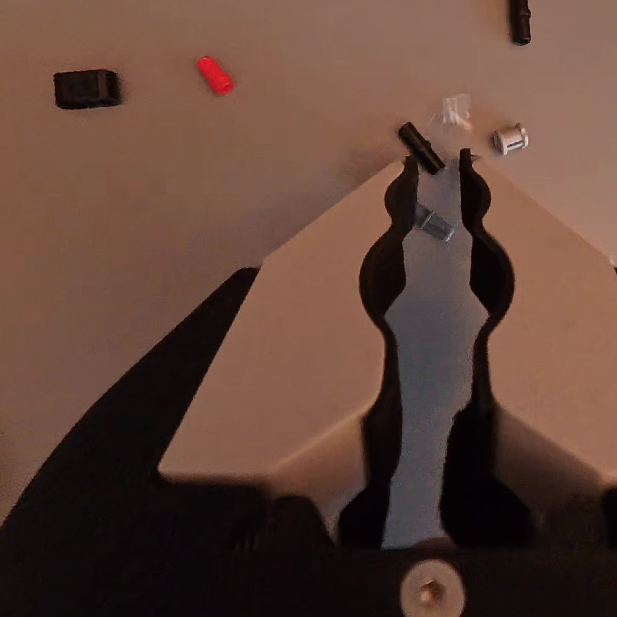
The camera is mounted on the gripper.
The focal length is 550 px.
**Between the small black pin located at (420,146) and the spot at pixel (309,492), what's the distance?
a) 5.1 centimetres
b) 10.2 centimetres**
b

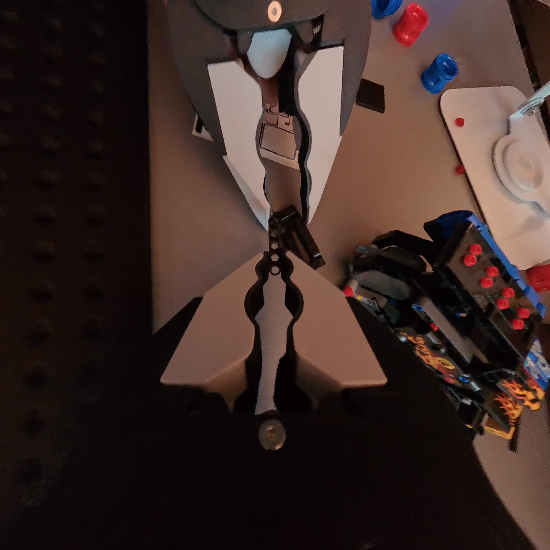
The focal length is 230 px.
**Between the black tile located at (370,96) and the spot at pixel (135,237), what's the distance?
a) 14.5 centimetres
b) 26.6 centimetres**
b

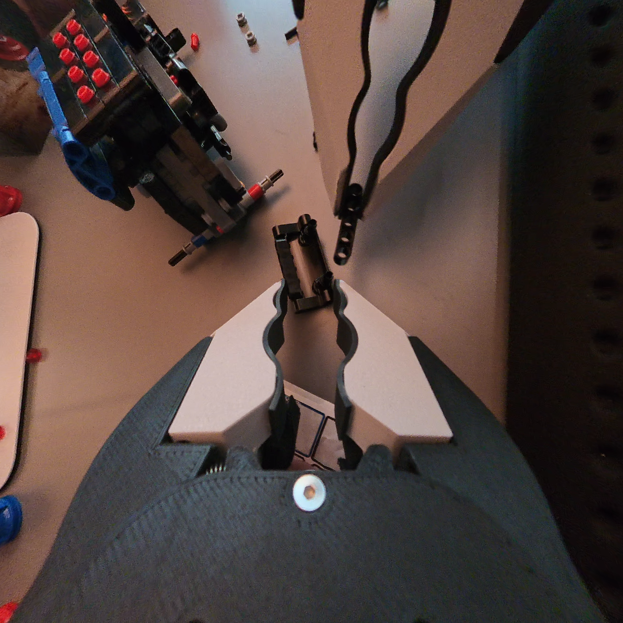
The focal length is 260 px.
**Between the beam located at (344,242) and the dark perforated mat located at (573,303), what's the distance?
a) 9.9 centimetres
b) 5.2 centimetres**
a

